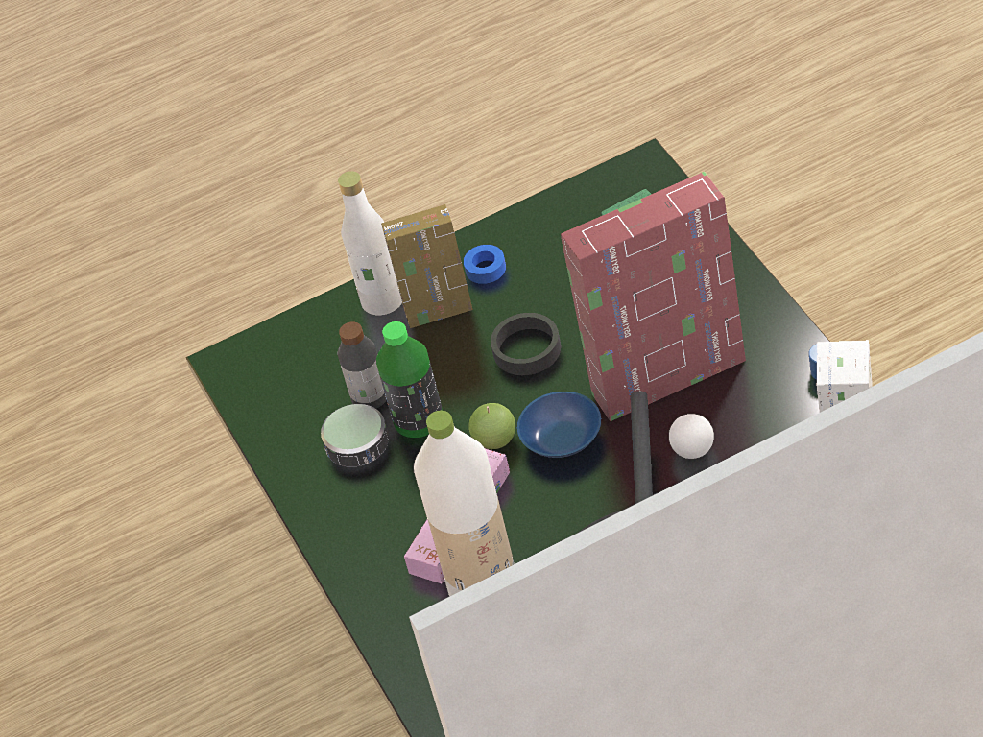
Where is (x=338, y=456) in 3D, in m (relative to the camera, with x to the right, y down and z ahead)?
(-0.198, 0.114, 3.385)

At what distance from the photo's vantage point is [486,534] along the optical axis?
10.211 ft

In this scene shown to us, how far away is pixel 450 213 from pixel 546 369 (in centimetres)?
116.5

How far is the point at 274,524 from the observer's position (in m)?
4.170

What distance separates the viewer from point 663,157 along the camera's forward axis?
3.695 metres

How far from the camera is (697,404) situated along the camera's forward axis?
132.98 inches

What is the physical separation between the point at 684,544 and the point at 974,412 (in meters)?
0.346

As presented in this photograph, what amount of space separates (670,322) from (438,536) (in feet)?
1.410

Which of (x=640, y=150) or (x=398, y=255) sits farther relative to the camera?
(x=640, y=150)

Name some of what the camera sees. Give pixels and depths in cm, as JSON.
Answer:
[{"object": "bowl", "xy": [559, 424], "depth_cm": 338.7}, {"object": "bottle", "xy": [407, 381], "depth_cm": 333.6}]

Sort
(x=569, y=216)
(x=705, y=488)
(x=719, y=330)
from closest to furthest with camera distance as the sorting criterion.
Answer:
(x=705, y=488)
(x=719, y=330)
(x=569, y=216)

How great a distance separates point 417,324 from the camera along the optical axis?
11.640 ft

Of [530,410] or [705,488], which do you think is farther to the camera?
[530,410]

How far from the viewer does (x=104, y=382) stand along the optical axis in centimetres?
444.2

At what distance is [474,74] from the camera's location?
4820 mm

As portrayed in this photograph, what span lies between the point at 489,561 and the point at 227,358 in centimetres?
60.6

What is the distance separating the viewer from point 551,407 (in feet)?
11.135

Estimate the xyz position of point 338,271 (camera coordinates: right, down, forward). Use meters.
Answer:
(-0.266, -0.169, 4.532)
